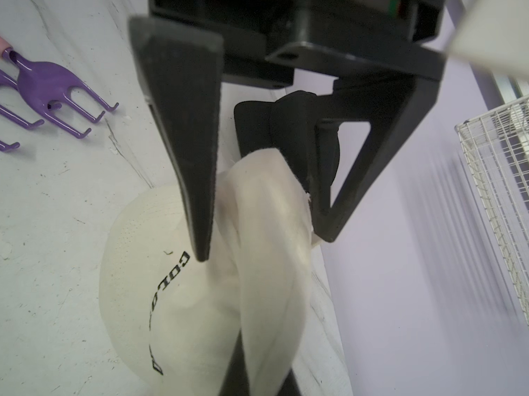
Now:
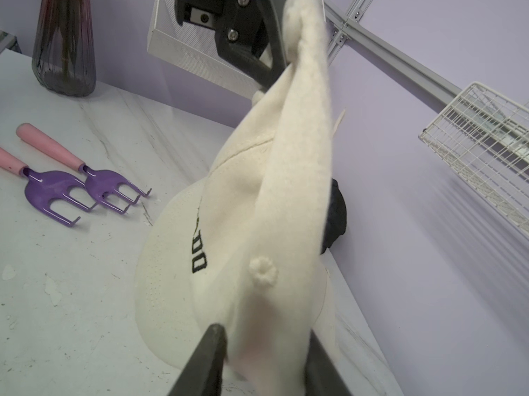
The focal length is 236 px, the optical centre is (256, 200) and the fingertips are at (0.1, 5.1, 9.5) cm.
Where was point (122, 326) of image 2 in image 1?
[92, 277]
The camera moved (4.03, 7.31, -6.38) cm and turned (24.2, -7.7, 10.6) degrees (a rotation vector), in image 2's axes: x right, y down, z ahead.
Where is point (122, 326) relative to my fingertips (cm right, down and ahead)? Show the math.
Same point in image 1: (92, 277)
Lens distortion: small
With the camera's turn undone = (92, 277) rotated by (-24.2, 7.7, -10.6) degrees = (125, 436)
Disparity in y = 436 - 326 = 110 px
Pixels from centre = 436 - 200 = 236 px
Depth = (focal length * move down - pixels from centre * move ahead) / disparity = (236 * 7.31 - 236 * (-6.38)) / 110 = (1725.16 - (-1505.68)) / 110 = 3230.84 / 110 = 29.4 cm
Right of the camera ≈ -16.8 cm
Down from the camera ≈ 14.7 cm
Offset = (right, down, depth) - fingertips = (-16.8, 14.7, 29.4) - (0.1, 5.1, 9.5) = (-16.9, 9.6, 19.9) cm
Would closing now pinch that exact spot? no
